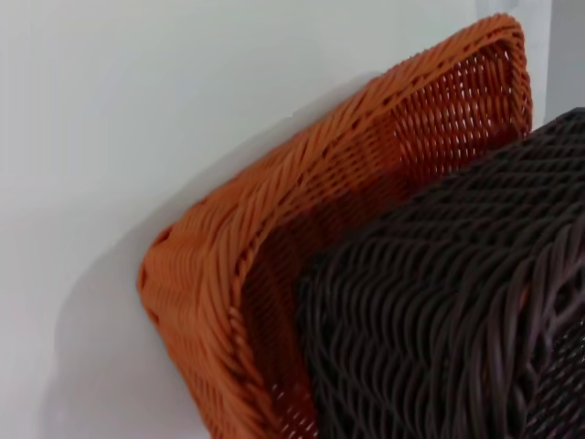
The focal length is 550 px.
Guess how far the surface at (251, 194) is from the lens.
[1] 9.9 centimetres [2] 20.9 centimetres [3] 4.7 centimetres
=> [2] 20.9 centimetres
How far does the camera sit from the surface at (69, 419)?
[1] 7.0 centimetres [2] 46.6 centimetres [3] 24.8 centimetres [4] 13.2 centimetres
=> [3] 24.8 centimetres
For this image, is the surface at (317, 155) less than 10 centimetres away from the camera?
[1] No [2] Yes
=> [1] No
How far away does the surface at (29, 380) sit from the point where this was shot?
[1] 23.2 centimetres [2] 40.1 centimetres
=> [1] 23.2 centimetres
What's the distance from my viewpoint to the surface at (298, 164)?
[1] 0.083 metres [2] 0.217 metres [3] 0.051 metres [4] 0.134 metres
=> [2] 0.217 metres
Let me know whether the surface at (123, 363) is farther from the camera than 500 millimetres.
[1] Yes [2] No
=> [2] No
